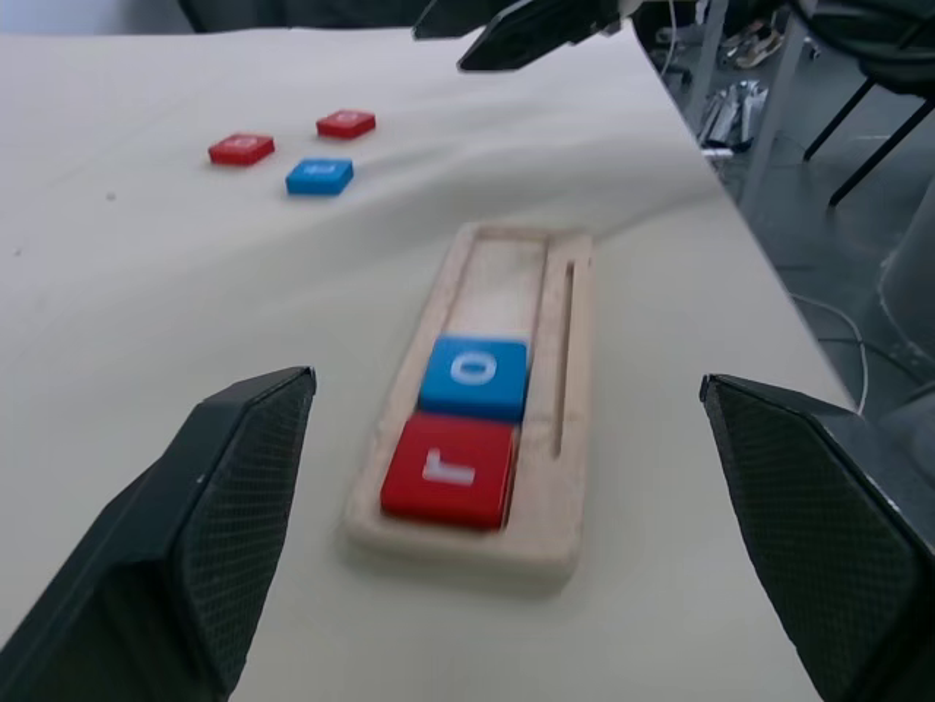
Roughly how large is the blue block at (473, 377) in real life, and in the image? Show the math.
True size ≈ 3.0 cm
Opposite edges: (425, 372), (525, 383)
Size in pixels = √((525 − 425)² + (383 − 372)²) = 101 px
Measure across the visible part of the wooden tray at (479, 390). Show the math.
True size ≈ 6.0 cm
Opposite edges: (397, 377), (589, 408)
Size in pixels = √((589 − 397)² + (408 − 377)²) = 194 px
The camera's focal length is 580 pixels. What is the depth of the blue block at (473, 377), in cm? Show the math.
Distance = focal length × true size / size in pixels = 580 × 3.0 / 101 = 17.2 cm
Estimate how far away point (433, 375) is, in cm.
17.4
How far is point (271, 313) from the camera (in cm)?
22.5
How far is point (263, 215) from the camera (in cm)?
29.3
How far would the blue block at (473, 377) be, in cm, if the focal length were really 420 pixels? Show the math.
Distance = focal length × true size / size in pixels = 420 × 3.0 / 101 = 12.5 cm
